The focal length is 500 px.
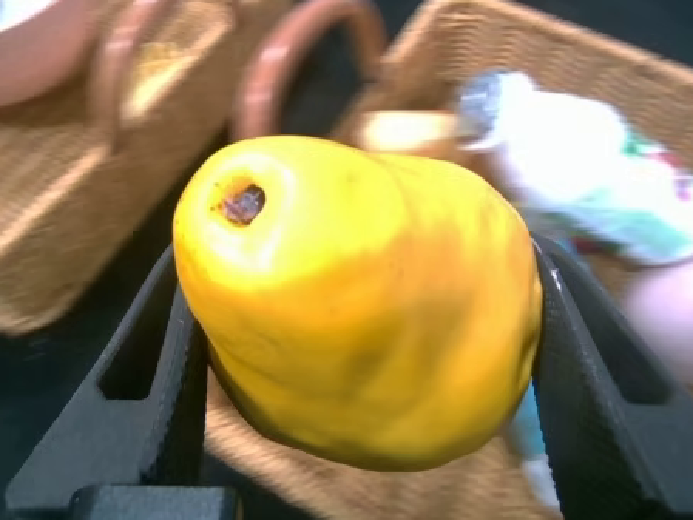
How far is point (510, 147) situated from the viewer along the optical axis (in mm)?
205

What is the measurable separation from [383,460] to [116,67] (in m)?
0.189

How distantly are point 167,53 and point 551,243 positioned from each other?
1.084 ft

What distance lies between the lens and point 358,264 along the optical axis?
0.073 m

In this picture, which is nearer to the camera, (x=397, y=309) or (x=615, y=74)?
(x=397, y=309)

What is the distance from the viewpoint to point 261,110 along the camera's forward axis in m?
0.195

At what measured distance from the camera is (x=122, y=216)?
0.914 feet

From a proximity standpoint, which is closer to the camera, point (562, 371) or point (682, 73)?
point (562, 371)

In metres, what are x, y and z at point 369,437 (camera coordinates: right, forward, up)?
(0.004, 0.093, -0.033)

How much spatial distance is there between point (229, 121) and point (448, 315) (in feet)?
0.953

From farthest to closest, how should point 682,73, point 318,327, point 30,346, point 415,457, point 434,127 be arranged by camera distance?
point 682,73 → point 30,346 → point 434,127 → point 415,457 → point 318,327

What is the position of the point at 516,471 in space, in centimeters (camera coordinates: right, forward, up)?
(8.0, 23.9, -10.1)

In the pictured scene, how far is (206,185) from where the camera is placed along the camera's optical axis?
80 millimetres

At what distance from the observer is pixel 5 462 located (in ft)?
0.748

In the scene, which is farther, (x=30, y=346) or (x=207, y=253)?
(x=30, y=346)

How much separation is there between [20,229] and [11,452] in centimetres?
10.9

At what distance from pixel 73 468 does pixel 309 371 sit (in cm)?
3.7

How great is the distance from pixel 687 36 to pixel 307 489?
456 millimetres

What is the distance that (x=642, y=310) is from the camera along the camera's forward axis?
246 millimetres

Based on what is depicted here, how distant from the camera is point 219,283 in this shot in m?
0.074

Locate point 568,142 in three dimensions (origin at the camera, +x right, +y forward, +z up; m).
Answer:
(0.089, 0.204, 0.047)

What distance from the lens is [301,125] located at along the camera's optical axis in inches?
13.44

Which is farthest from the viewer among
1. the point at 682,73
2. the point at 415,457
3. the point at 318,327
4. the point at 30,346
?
the point at 682,73
